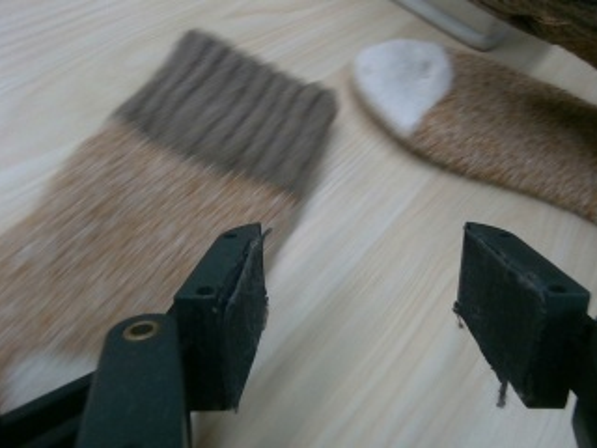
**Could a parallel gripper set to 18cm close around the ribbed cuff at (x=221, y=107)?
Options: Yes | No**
Yes

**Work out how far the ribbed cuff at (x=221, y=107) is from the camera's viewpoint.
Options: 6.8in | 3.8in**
6.8in

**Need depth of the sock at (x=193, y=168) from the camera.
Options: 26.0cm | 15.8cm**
15.8cm

